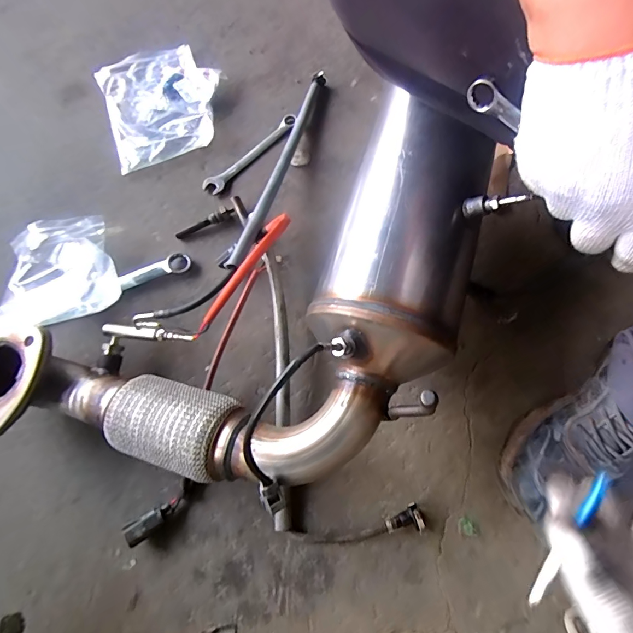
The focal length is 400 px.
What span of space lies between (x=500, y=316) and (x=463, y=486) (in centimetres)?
21.7

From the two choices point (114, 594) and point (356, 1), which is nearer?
point (356, 1)

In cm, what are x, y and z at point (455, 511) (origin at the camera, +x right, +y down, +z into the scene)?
(16.1, 21.9, 47.1)

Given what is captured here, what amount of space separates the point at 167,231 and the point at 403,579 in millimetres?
527

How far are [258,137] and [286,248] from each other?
0.209 metres

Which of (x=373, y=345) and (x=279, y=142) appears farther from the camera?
(x=279, y=142)

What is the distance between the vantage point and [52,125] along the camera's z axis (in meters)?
0.661

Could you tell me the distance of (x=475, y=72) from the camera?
11.74 inches

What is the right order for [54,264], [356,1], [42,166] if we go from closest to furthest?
[356,1] → [54,264] → [42,166]

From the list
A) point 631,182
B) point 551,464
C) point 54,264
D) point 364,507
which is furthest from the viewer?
point 54,264

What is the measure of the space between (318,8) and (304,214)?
48.3 cm

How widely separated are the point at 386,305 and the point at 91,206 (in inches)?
19.91

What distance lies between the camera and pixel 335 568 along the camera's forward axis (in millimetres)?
465

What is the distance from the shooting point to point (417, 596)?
0.451 meters

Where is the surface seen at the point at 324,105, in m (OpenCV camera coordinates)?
(0.015, -0.354, 0.640)

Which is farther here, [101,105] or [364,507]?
[101,105]

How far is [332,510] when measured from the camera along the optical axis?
0.476 metres

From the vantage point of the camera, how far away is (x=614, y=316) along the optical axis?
0.521 m

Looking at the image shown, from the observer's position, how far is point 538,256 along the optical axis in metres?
0.541

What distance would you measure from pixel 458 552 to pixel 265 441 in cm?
26.6

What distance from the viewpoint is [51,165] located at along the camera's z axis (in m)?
0.638

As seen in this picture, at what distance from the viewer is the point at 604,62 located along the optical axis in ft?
0.545

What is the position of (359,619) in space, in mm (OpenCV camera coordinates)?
(47, 313, 450)
